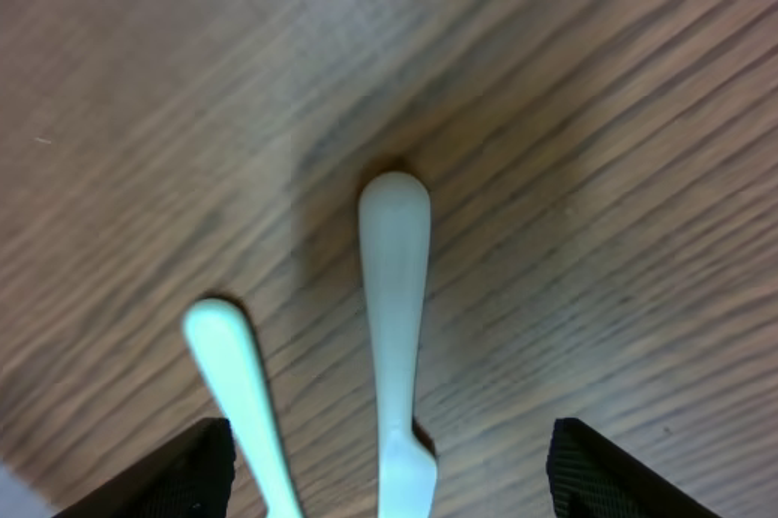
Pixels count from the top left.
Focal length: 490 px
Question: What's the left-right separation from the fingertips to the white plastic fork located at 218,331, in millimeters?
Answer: Left by 58 mm.

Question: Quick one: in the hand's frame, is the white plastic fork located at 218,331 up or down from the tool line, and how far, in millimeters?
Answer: Down by 20 mm.

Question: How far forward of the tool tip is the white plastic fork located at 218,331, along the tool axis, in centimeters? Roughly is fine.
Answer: ~7 cm.

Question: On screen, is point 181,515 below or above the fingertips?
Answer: Below.

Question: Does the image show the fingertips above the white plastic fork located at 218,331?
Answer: No.

